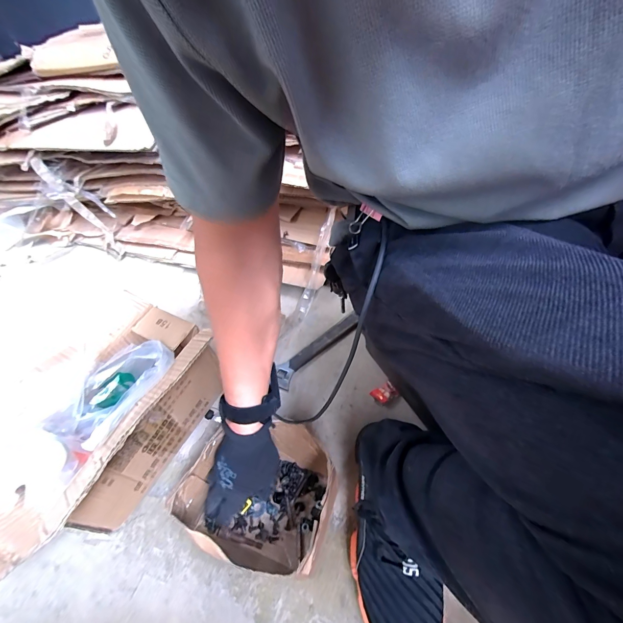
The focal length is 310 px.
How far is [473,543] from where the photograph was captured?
0.170 meters

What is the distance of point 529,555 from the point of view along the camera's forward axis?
13.9cm

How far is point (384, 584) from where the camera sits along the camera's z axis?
35.2 centimetres

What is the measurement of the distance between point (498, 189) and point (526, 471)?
0.153 m

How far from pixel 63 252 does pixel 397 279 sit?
116.6 cm

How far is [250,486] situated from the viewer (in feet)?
1.257

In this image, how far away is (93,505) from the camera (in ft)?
1.280

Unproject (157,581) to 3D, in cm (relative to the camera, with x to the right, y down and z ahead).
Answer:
(-21.2, 37.1, 42.4)

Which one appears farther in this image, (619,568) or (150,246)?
(150,246)

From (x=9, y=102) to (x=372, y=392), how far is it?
3.998 ft

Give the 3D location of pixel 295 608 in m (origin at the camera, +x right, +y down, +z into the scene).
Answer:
(-0.021, 0.380, 0.394)

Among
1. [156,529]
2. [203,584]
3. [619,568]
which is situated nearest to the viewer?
[619,568]

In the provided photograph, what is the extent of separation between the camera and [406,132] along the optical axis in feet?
0.557

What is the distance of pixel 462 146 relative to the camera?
17.1cm

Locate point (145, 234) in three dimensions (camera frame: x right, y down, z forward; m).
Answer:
(-0.501, -0.233, 0.935)

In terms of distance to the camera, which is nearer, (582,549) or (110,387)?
(582,549)

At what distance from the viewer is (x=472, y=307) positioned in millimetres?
174

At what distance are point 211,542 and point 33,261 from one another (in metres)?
1.072

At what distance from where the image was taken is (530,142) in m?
0.160

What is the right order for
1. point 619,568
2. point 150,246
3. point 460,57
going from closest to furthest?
point 619,568
point 460,57
point 150,246

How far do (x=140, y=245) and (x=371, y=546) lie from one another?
3.082 feet

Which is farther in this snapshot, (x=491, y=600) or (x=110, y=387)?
(x=110, y=387)

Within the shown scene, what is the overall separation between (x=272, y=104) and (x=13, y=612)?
2.234ft
